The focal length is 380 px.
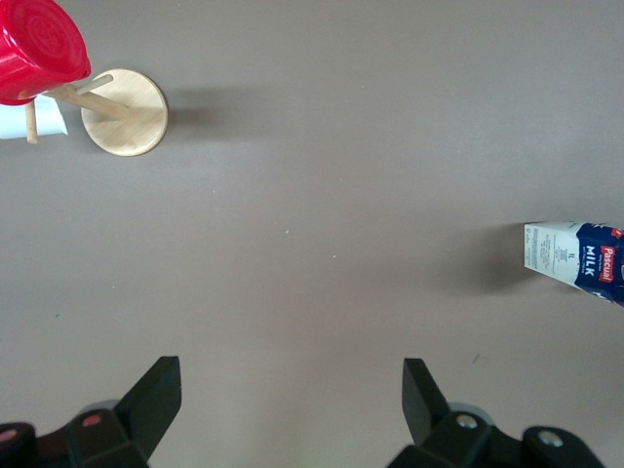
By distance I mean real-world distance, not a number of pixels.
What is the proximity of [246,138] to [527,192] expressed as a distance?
0.45 metres

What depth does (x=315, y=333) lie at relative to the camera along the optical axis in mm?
630

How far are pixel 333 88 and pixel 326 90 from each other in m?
0.01

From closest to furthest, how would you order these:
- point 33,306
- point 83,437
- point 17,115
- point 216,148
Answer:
point 83,437
point 17,115
point 216,148
point 33,306

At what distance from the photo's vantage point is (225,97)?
568mm

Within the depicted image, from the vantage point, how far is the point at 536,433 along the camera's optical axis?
100mm

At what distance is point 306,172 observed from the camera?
23.12 inches

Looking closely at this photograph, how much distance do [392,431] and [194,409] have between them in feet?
1.14

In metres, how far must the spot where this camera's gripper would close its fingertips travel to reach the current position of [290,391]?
0.52

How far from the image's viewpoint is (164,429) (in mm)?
133

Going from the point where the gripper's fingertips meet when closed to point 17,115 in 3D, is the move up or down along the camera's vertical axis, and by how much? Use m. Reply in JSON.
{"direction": "up", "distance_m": 0.197}

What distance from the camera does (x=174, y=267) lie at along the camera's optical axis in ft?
2.00

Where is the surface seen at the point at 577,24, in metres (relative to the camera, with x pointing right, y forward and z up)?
(0.390, 0.558, 0.317)

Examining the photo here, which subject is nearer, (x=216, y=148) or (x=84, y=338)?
(x=216, y=148)

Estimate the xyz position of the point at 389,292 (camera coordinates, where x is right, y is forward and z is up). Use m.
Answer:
(0.122, 0.619, -0.088)

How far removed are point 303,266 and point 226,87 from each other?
0.982 ft

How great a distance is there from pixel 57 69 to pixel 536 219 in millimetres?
647

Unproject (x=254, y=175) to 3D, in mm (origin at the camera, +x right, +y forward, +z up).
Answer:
(-93, 588, 97)

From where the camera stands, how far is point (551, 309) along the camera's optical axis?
2.057 feet

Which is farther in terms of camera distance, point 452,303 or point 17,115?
point 452,303

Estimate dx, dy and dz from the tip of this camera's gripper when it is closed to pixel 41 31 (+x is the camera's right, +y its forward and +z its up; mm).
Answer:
(-199, 123, 220)

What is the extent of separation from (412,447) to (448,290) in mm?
569

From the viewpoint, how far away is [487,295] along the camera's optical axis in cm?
62.2

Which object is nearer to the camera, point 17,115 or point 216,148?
point 17,115

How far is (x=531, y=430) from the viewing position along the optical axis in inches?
3.93

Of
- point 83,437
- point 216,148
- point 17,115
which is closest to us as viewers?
point 83,437

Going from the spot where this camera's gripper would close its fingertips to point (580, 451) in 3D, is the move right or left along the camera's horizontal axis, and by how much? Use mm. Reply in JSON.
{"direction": "right", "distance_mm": 76}
